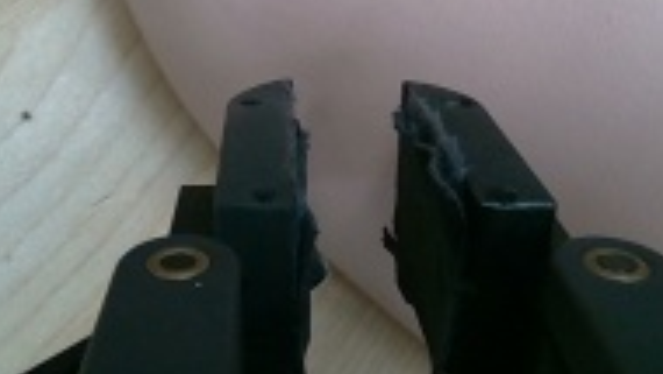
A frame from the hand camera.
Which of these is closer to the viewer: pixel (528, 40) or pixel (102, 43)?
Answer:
pixel (528, 40)
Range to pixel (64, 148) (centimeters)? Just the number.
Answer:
14.3
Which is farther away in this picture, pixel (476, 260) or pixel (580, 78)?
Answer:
pixel (580, 78)
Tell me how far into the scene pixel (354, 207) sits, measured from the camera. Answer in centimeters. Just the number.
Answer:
12.0
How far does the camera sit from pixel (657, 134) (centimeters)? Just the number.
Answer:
10.8
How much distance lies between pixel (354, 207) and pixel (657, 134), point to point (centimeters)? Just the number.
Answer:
4.4
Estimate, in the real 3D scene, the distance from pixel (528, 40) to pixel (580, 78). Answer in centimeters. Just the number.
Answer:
0.9
